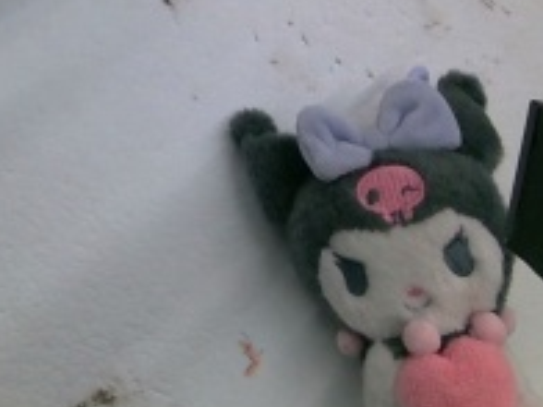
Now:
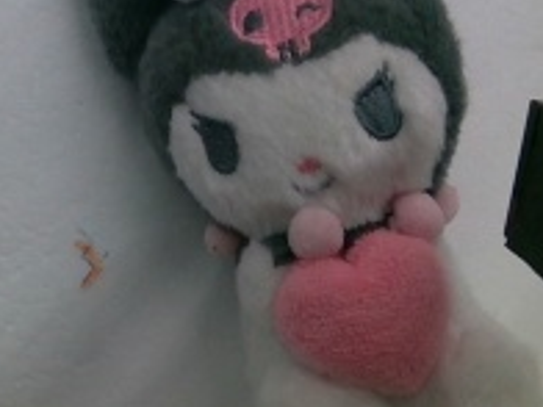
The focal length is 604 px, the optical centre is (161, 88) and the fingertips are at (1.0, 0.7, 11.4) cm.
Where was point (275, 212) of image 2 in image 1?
[393, 323]
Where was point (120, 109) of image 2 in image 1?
[266, 244]
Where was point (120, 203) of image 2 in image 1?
[269, 313]
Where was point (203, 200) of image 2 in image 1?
[341, 313]
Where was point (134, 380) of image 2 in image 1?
out of view
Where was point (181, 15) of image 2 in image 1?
[324, 189]
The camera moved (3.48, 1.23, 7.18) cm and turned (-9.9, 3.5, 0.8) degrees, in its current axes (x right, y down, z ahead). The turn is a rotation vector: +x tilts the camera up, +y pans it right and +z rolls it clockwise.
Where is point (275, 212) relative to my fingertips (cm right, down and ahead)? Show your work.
Match in image 1: (393, 323)
Lens distortion: small
Corrected for the turn = (393, 323) rotated by (9.9, -3.5, -0.8) degrees = (344, 203)
Shift in x = 344 − 275 = 69 px
Pixels from centre = 344 − 161 = 183 px
Depth = (focal length × move right − pixels from centre × move ahead) / shift = (604 × 3.48 − 183 × 7.18) / 69 = (2101.92 − 1313.94) / 69 = 787.98 / 69 = 11.4 cm
Right of the camera = (x − centre x) × depth / focal length = (275 − 161) × 11.4 / 604 = 2.2 cm
Down from the camera = (y − centre y) × depth / focal length = (212 − 88) × 11.4 / 604 = 2.3 cm
Offset = (right, down, depth) − fingertips = (2.2, 2.3, 11.4) − (1.0, 0.7, 11.4) = (1.2, 1.6, 0.0) cm
Is that point where the fingertips would close? maybe
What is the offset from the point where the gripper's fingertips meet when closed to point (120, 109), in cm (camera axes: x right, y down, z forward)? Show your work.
Match in image 1: (266, 244)
Lens distortion: small
Corrected for the turn = (266, 244) rotated by (9.9, -3.5, -0.8) degrees = (227, 134)
Shift in x = 227 − 120 = 107 px
Pixels from centre = 227 − 161 = 66 px
Depth = (focal length × move right − pixels from centre × move ahead) / shift = (604 × 3.48 − 66 × 7.18) / 107 = (2101.92 − 473.88) / 107 = 1628.04 / 107 = 15.2 cm
Right of the camera = (x − centre x) × depth / focal length = (120 − 161) × 15.2 / 604 = -1.0 cm
Down from the camera = (y − centre y) × depth / focal length = (109 − 88) × 15.2 / 604 = 0.5 cm
Offset = (right, down, depth) − fingertips = (-1.0, 0.5, 15.2) − (1.0, 0.7, 11.4) = (-2.0, -0.2, 3.8) cm
Is that point where the fingertips would close? no
